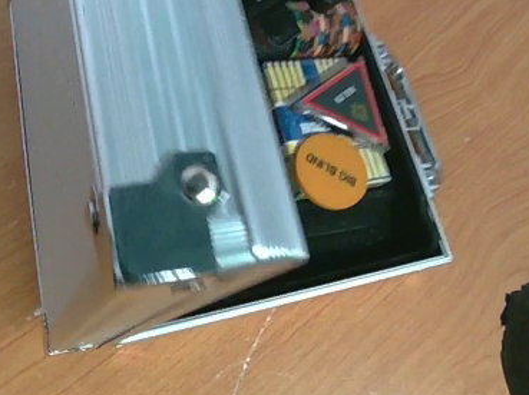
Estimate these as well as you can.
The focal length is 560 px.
Query: Shift needed to aim at the case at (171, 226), excluding any forward motion? Report lengths in cm. Format: JSON Count left and up as positive.
Result: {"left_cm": 1.1, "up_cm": 2.1}
Query: State the lateral offset of the dark red-edged triangle with respect to the gripper tips. Report lengths in cm. Format: JSON Positive means left.
Result: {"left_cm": -6.7}
Query: Along the gripper's axis, how far is the dark red-edged triangle ahead of the jaws? Report lengths in cm. Format: JSON
Result: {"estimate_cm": 26.1}
Query: How far are the tips of the gripper jaws from the orange disc? Report lengths in cm. Format: JSON
Result: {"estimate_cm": 25.2}
